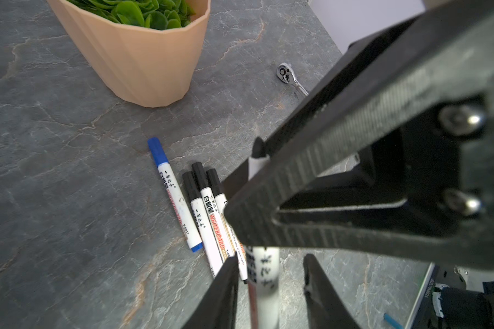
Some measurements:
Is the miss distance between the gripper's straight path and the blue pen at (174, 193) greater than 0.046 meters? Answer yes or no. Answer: Yes.
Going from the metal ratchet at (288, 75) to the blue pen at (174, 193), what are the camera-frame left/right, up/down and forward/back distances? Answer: 0.149 meters left, then 0.194 meters down, then 0.151 meters back.
